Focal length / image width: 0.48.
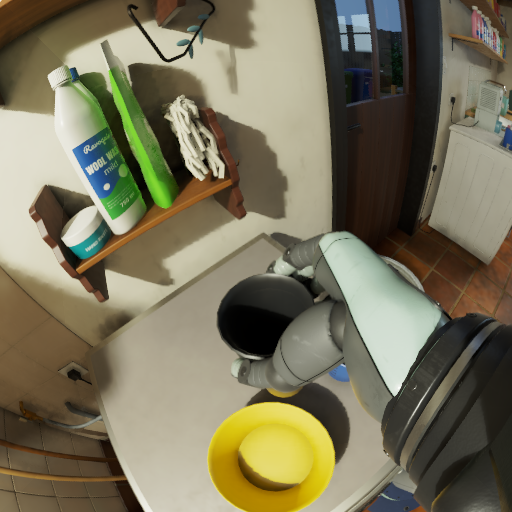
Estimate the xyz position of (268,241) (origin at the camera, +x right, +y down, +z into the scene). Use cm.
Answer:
(3.3, -3.8, 65.6)

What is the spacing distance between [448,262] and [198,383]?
180.3 centimetres

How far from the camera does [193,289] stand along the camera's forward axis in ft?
1.934

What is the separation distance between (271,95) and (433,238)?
1.737 m

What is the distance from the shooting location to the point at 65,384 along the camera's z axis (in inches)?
24.10

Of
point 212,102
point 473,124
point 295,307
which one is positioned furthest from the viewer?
point 473,124

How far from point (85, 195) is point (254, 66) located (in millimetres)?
465

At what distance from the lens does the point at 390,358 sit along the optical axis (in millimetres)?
63

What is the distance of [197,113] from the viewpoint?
14.42 inches

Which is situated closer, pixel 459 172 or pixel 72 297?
pixel 72 297

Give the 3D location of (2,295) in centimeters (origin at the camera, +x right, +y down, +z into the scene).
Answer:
(-61.3, 9.6, 36.9)

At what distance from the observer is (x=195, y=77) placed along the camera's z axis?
0.406 m

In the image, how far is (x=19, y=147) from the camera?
27.8cm

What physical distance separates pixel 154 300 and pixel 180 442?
41.7 cm

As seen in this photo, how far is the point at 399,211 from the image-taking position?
1.606 m

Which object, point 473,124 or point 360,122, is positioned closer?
point 360,122

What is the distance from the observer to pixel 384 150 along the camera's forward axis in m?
1.099

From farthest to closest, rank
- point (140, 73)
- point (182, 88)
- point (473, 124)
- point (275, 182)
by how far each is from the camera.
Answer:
point (473, 124) > point (275, 182) > point (182, 88) > point (140, 73)

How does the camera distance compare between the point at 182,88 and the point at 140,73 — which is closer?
the point at 140,73

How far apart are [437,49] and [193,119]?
136.8 centimetres

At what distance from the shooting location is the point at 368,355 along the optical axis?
0.227 ft

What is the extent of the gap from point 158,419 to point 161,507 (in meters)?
0.182

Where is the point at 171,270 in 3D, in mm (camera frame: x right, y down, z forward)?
(-230, 40, 649)
